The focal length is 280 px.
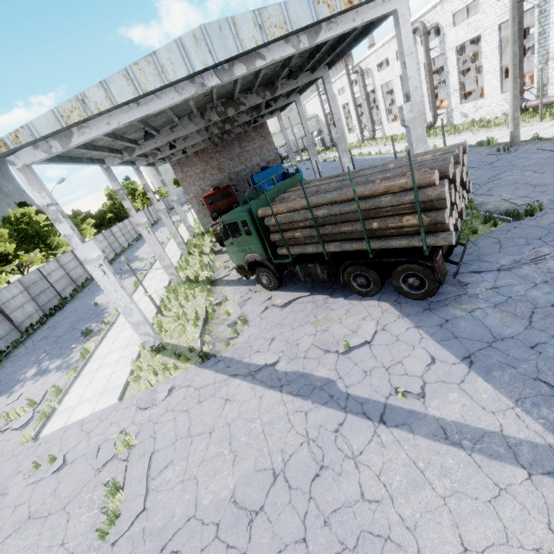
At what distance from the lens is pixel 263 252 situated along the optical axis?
35.7ft

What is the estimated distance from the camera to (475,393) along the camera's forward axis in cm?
527

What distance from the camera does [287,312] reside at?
10211 mm

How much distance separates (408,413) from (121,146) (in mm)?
16660

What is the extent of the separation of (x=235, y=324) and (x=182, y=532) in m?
6.46

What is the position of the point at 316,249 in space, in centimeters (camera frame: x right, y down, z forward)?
(128, -88, 898)

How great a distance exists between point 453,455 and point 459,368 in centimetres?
188

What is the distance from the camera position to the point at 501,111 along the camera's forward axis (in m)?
24.0

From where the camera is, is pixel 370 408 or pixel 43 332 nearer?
pixel 370 408

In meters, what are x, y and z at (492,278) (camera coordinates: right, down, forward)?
(6.03, 0.04, 7.77)

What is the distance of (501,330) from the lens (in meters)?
6.23

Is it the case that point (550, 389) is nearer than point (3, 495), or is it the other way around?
point (550, 389)

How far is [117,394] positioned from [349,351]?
8.19m

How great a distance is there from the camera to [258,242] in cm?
1075

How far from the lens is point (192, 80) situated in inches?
337

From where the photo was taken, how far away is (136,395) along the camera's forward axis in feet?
30.5

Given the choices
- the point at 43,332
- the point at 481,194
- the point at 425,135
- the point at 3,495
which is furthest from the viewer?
the point at 43,332

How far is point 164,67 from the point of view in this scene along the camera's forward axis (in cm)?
800

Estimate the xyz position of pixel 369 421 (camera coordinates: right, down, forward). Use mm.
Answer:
(1851, 2912, 5562)

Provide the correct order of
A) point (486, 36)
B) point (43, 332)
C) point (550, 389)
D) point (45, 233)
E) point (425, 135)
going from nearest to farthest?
point (550, 389) → point (425, 135) → point (43, 332) → point (486, 36) → point (45, 233)

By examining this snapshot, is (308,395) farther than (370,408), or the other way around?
(308,395)

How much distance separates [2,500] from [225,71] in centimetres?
1374

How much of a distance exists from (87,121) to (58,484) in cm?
1018
